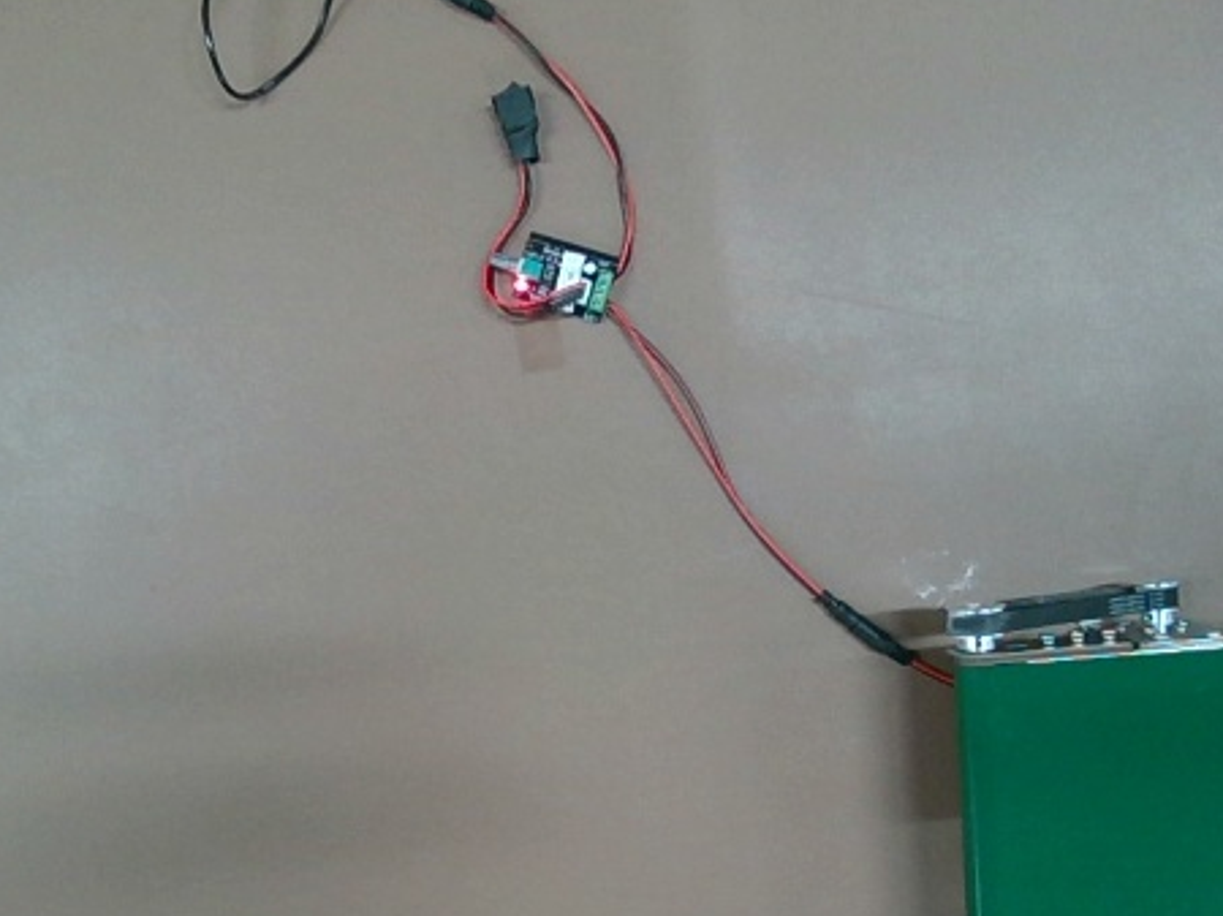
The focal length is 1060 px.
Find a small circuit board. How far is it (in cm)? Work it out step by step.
Pixel: (555, 265)
Endpoints: (519, 265), (610, 291)
Size in the image = √((610 − 519)² + (291 − 265)²) = 95 px
True size ≈ 5.0 cm
Depth = focal length × true size / size in the image = 1060 × 5.0 / 95 = 55.8 cm
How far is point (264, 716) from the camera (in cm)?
59.1
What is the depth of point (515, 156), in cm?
54.8
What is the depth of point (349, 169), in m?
0.560
